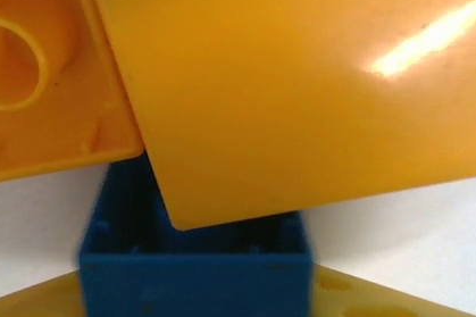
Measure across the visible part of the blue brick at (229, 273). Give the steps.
True size ≈ 3.1 cm
Edge pixels: (78, 273), (312, 273)
Apparent size = 312 − 78 = 234 px
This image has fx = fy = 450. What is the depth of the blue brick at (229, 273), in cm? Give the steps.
Distance = focal length × true size / apparent size = 450 × 3.1 / 234 = 6.0 cm
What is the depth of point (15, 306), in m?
0.073
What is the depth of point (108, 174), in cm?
7.3
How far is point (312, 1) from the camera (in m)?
0.042
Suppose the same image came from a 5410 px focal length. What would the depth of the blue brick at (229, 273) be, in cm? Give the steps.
Distance = focal length × true size / apparent size = 5410 × 3.1 / 234 = 71.7 cm
